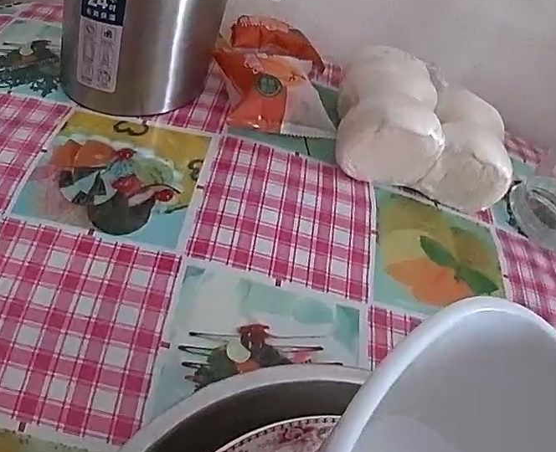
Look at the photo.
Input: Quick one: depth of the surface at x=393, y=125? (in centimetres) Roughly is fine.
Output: 36
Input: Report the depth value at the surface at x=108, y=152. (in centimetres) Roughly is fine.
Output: 35
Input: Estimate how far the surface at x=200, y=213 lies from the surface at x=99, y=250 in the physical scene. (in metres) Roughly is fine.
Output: 0.07
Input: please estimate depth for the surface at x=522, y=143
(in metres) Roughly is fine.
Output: 0.55
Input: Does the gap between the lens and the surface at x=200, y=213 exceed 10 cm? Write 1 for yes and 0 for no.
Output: 1
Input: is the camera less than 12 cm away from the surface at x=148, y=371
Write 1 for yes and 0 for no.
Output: 0
